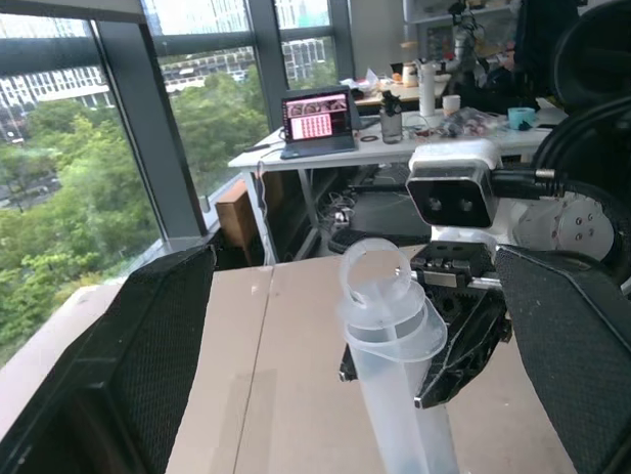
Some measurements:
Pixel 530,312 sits 8.7 cm from the camera.
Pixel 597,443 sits 6.6 cm from the camera.
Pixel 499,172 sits 21.7 cm from the camera.
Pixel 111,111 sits 122.2 cm from the camera.
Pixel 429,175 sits 22.1 cm from the camera.
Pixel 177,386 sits 7.4 cm from the camera.
